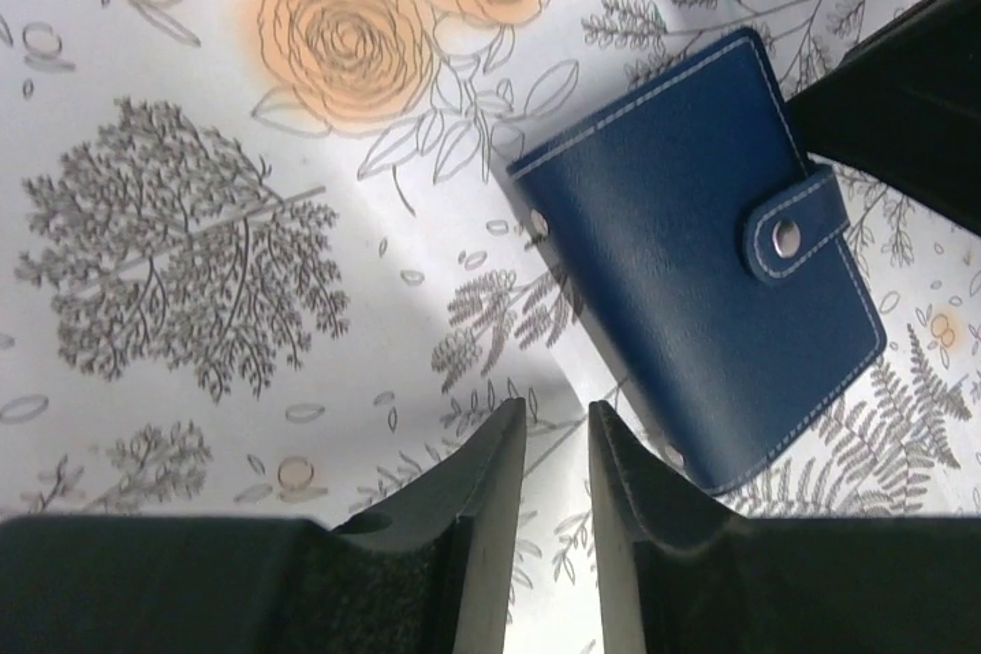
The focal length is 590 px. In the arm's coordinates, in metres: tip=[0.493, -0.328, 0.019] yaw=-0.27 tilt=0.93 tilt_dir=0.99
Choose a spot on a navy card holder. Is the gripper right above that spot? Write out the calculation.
Navy card holder: pixel (676, 190)
Where the gripper would land: (547, 404)
Error right in the image ≈ 0.026 m
Error up in the image ≈ 0.055 m
Image right, in the arm's axes = (cos(yaw), sin(yaw)) = (cos(-0.27), sin(-0.27)) = (0.964, -0.267)
Image up, in the arm's axes = (-sin(yaw), cos(yaw)) = (0.267, 0.964)
Move = error right × image right + error up × image up = 0.026 × (0.964, -0.267) + 0.055 × (0.267, 0.964) = (0.040, 0.046) m
Goal = tip + move = (0.493, -0.328) + (0.040, 0.046) = (0.533, -0.282) m
Length of the move = √(0.040² + 0.046²) = 0.061 m
Lined up (within 0.02 m)? 0.061 ≥ 0.02, so no
